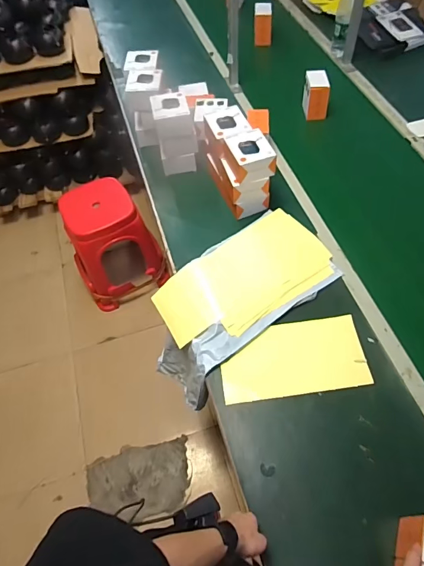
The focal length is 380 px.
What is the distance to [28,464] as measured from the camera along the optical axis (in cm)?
137.0

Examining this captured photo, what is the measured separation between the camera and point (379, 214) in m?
1.059

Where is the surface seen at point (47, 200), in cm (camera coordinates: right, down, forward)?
(-81.4, -41.0, 194.3)

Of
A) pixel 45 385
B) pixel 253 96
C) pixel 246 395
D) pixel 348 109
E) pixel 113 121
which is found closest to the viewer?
pixel 246 395

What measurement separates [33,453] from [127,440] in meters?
0.334

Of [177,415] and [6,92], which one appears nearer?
[177,415]

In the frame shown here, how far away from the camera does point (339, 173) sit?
1122 millimetres

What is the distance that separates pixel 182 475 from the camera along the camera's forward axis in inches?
53.18

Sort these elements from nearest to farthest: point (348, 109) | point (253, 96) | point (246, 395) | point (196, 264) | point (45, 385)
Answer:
point (246, 395) < point (196, 264) < point (348, 109) < point (253, 96) < point (45, 385)

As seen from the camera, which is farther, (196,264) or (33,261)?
(33,261)

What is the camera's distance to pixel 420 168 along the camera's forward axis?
1.035 m

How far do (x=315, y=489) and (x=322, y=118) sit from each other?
3.466ft

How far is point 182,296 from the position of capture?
930mm

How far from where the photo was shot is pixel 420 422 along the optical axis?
73.2cm

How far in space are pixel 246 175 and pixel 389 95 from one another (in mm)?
738

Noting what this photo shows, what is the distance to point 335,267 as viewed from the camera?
36.95 inches

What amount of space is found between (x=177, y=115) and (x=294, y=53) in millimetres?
687

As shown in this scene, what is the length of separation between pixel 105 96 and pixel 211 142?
0.979 m

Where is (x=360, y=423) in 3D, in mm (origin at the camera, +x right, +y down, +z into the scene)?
(294, 277, 745)

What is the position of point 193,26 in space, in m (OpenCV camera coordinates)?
(-0.071, -1.018, 1.549)

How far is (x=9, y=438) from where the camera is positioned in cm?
141.6

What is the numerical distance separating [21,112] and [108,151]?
0.377m

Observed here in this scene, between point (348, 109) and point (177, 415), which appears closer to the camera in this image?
point (348, 109)
